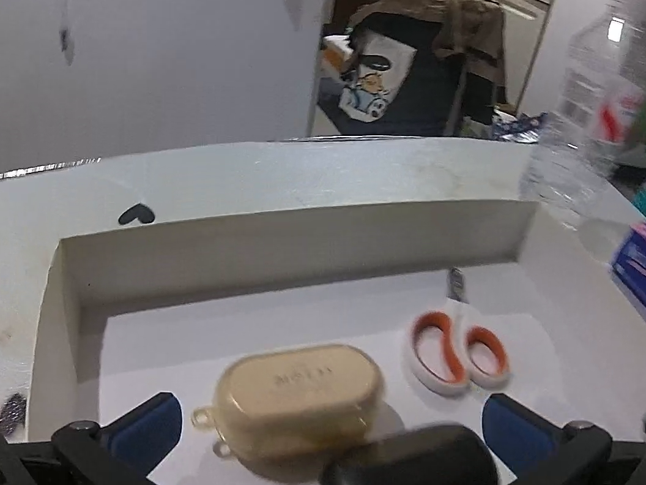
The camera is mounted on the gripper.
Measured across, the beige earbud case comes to 4.4 centimeters.
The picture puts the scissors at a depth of 24.7 centimeters.
